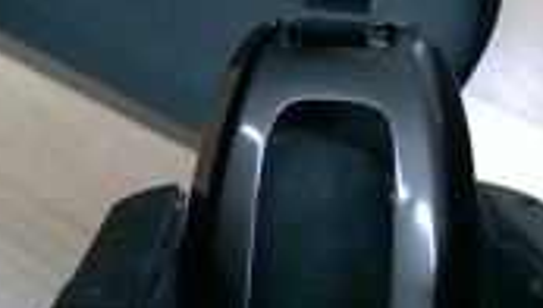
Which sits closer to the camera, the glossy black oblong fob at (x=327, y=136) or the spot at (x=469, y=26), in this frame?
The glossy black oblong fob at (x=327, y=136) is closer.
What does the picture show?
A glossy dark oblong object with a dark leather-like center and a strap at its top sits between black gripper jaws, with a dark item and a light wood-look surface behind it.
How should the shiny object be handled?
Grip it gently by its sides to avoid scratching the glossy finish.
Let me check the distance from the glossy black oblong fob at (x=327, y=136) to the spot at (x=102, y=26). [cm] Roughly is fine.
~25 cm
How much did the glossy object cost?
I can't tell its price from the photo.
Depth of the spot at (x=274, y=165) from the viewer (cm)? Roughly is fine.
8 cm, roughly.
